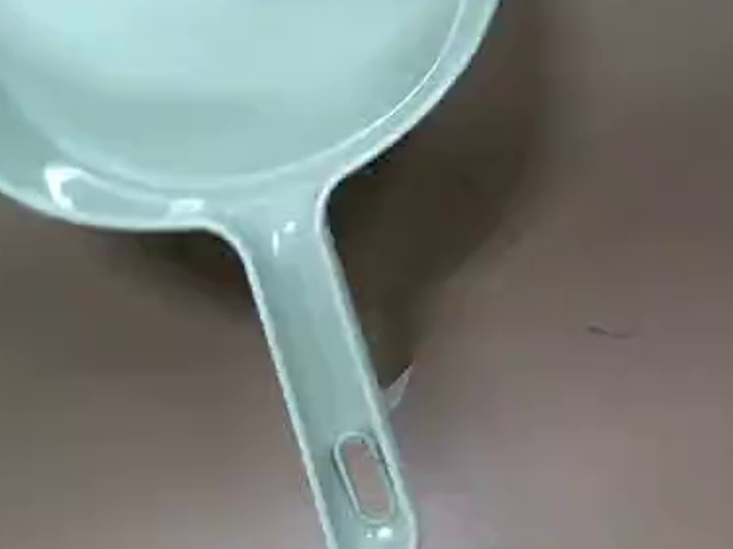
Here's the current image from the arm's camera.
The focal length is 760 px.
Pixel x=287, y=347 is 5.8 cm above the tabletop.
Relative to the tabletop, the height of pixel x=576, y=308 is 0.0 cm.
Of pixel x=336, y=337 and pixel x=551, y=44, pixel x=336, y=337 is higher.
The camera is 31.3 cm above the tabletop.
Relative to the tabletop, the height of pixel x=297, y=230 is 4.7 cm.
